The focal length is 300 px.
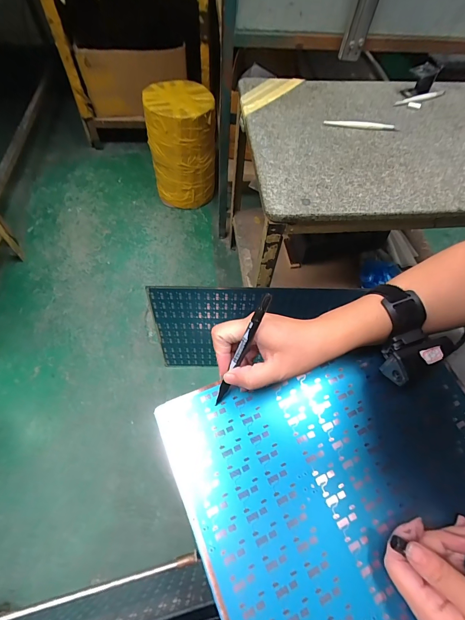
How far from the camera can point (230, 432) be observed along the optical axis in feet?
1.006

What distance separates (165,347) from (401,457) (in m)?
0.579

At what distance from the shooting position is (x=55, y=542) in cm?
64.5

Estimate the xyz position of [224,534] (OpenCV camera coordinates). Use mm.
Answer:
(-7, 202, 272)

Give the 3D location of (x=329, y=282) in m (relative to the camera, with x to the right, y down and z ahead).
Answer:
(0.267, -0.077, 0.831)

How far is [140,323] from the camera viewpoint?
0.893 metres

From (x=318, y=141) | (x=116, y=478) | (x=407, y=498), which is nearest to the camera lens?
(x=407, y=498)

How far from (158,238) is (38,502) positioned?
80.9 cm

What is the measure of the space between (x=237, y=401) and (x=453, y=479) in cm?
23.0

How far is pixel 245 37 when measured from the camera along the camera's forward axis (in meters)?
0.582

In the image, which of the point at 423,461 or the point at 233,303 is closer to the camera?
the point at 423,461

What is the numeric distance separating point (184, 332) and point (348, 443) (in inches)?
19.08

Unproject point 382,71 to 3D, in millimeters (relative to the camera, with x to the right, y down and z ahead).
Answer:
(530, -844, 1066)

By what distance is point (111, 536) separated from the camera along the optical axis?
0.652m

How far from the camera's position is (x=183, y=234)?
107.4 cm

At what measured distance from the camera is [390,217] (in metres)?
0.475

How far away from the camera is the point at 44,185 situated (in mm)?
1140

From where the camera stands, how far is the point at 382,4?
1.907ft

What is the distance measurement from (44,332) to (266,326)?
830mm

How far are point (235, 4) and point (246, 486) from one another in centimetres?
75.5

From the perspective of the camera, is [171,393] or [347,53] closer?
[347,53]

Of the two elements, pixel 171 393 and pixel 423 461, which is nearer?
pixel 423 461

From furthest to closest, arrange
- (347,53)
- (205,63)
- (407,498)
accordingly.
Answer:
1. (205,63)
2. (347,53)
3. (407,498)
